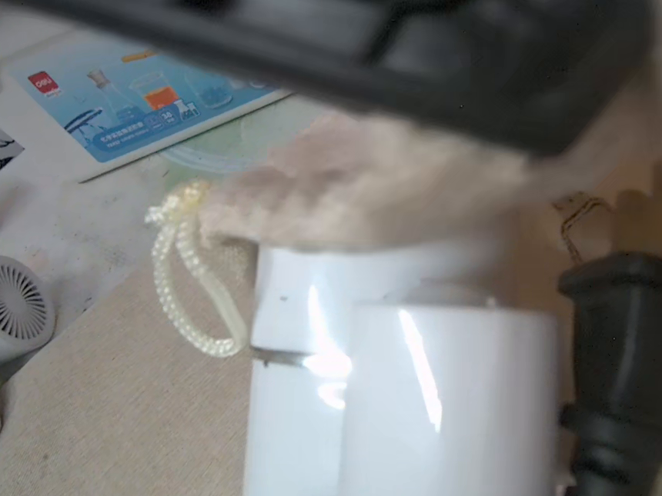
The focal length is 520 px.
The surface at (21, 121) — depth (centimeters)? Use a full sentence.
From the viewpoint of this photo, the surface at (21, 121) is 48.4 centimeters away.
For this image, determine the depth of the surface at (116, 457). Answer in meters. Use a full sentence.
Along the camera's viewing axis, the surface at (116, 457) is 0.333 meters out.
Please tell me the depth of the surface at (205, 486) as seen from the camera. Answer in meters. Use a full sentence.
From the lens, the surface at (205, 486) is about 0.295 meters away.
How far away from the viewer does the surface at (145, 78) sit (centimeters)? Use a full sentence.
The surface at (145, 78) lies at roughly 46.4 centimeters from the camera.
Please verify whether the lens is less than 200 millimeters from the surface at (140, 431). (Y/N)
N
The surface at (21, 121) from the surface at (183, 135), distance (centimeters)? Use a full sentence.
The distance separating the surface at (21, 121) and the surface at (183, 135) is roughly 12.0 centimeters.
